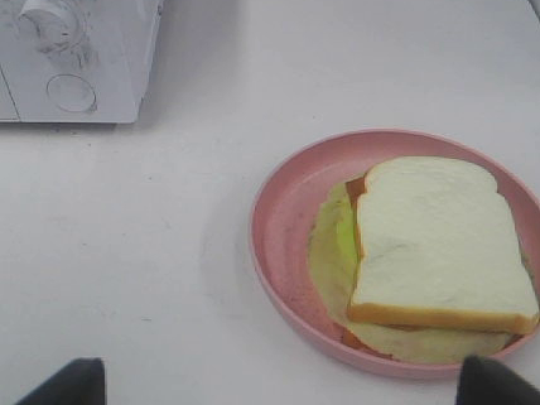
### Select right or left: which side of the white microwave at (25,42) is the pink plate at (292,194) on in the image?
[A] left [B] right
[B] right

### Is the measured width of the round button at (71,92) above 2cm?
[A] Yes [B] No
[A] Yes

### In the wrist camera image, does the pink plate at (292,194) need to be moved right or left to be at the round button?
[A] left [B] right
[A] left

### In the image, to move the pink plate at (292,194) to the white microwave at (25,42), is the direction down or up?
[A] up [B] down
[A] up

